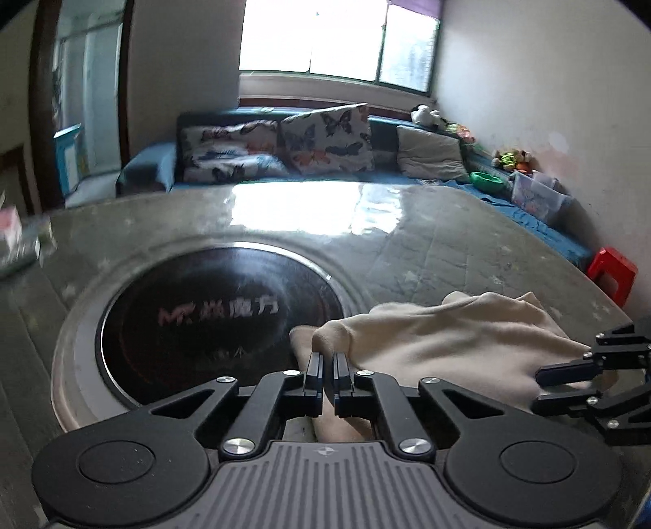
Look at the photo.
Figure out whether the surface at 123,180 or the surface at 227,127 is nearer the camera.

The surface at 123,180

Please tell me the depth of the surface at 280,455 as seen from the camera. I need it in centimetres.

5.8 cm

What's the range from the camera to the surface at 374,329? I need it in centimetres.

20.6 cm

